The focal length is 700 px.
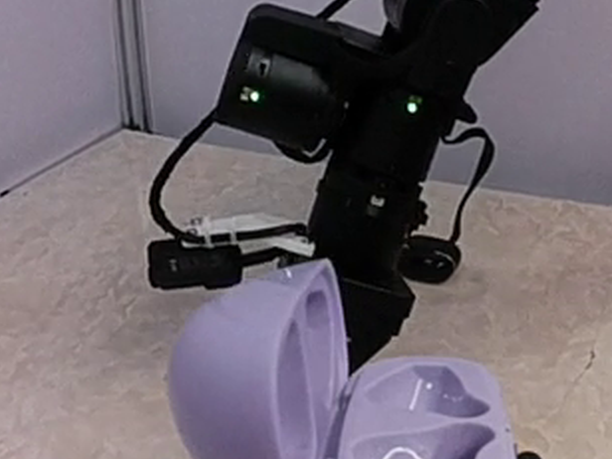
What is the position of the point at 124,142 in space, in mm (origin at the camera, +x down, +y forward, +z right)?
(-105, 864, -230)

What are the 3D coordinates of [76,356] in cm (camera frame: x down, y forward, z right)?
(9.4, 48.9, -16.7)

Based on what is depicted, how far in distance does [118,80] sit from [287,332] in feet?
3.009

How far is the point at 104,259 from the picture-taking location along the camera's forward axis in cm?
60.8

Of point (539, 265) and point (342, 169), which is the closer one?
point (342, 169)

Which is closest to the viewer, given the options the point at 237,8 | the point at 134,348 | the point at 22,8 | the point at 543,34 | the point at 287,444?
the point at 287,444

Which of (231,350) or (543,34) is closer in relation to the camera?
(231,350)

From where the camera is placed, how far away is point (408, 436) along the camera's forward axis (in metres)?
0.075

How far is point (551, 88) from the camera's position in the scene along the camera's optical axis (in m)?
0.707

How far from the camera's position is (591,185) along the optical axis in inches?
28.96

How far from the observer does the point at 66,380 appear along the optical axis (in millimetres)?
466

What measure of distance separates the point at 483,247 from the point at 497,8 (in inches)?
11.78

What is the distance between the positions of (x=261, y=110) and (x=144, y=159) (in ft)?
1.538

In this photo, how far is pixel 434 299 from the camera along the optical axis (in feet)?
1.756

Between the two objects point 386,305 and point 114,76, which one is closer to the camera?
point 386,305

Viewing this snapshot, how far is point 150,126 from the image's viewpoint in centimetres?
97.7

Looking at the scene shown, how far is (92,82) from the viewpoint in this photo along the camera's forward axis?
34.85 inches

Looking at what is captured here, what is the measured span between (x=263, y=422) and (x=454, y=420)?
2.3cm

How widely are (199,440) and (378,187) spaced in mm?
319

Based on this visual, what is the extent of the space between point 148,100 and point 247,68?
0.636m

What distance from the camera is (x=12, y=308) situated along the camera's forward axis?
0.540 meters

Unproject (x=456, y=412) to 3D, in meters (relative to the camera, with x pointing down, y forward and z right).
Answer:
(0.023, 0.086, 0.018)

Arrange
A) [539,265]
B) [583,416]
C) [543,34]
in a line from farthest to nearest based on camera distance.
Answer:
1. [543,34]
2. [539,265]
3. [583,416]
